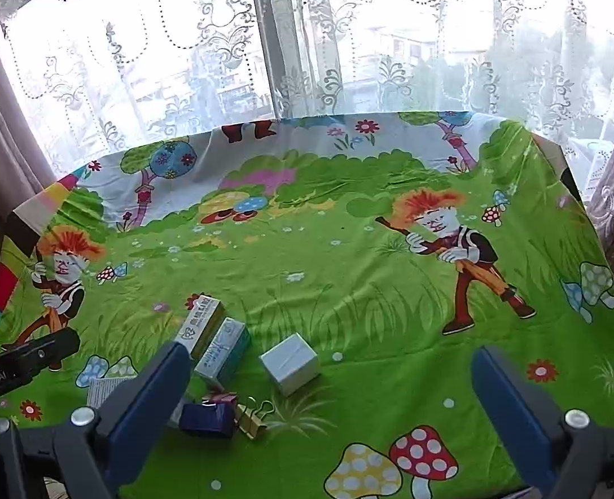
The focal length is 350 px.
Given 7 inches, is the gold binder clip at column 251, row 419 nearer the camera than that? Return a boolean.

False

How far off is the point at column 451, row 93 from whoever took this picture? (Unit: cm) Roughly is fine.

Around 63 centimeters.

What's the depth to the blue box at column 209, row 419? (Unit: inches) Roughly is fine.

Around 11 inches.

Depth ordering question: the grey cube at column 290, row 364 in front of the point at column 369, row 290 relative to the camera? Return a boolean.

True

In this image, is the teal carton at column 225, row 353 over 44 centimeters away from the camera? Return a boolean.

False

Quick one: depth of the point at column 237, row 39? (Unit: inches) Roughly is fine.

Around 24 inches.

